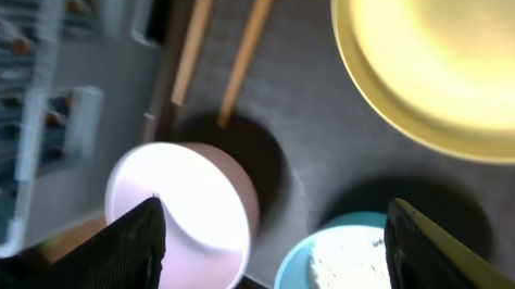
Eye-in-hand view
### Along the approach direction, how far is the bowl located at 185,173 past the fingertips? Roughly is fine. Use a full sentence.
The approach-axis offset between the TCP and the bowl located at 185,173 is 0.16 metres.

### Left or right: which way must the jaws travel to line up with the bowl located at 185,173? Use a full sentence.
The bowl located at 185,173 lies to the gripper's left.

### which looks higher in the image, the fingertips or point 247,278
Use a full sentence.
The fingertips are higher in the image.

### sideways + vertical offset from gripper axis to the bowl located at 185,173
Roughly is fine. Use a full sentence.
To line the gripper up with the bowl located at 185,173 in its own frame, it should move 0.07 metres to the left and 0.10 metres down.

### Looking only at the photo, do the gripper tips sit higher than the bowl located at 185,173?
No.

